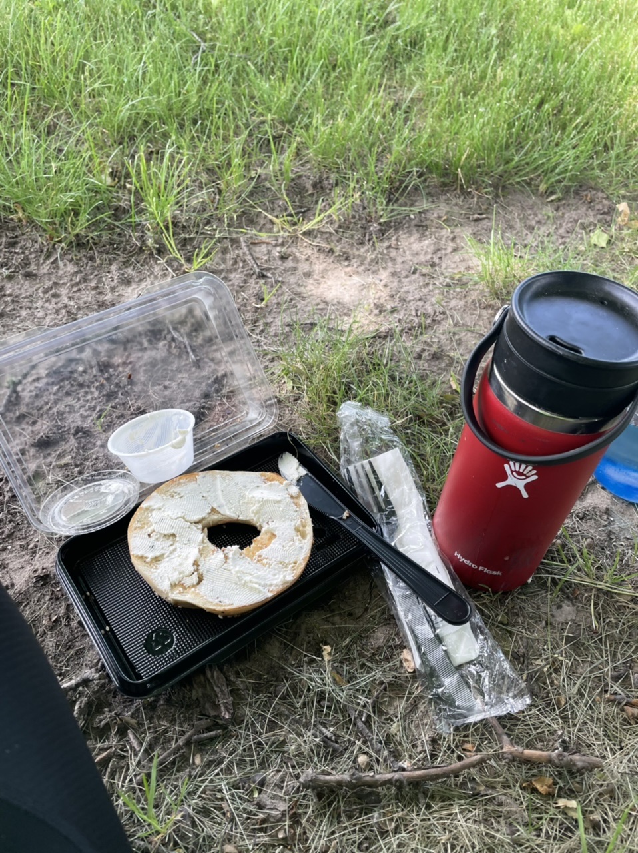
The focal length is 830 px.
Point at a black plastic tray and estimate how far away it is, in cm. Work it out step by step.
Pixel: (187, 632)
Edges: (92, 637), (361, 506)
Size in the image = √((361 - 92)² + (637 - 506)²) = 299 px
Real size ≈ 17.7 cm
Distance from the camera = focal length · real size / size in the image = 830 · 17.7 / 299 = 49.1 cm
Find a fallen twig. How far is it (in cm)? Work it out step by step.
Pixel: (445, 770)
Edges: (300, 780), (599, 759)
Size in the image = √((599 - 300)² + (780 - 759)²) = 300 px
Real size ≈ 16.0 cm
Distance from the camera = focal length · real size / size in the image = 830 · 16.0 / 300 = 44.3 cm
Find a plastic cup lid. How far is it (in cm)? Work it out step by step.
Pixel: (90, 502)
Edges: (42, 521), (139, 484)
Size in the image = √((139 - 42)² + (521 - 484)²) = 104 px
Real size ≈ 6.8 cm
Distance from the camera = focal length · real size / size in the image = 830 · 6.8 / 104 = 54.3 cm
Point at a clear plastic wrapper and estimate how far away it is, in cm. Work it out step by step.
Pixel: (427, 636)
Edges: (347, 402), (483, 718)
Size in the image = √((483 - 347)² + (718 - 402)²) = 344 px
Real size ≈ 20.7 cm
Distance from the camera = focal length · real size / size in the image = 830 · 20.7 / 344 = 49.9 cm
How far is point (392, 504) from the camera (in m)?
0.555
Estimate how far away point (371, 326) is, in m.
0.683
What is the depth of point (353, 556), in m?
0.510
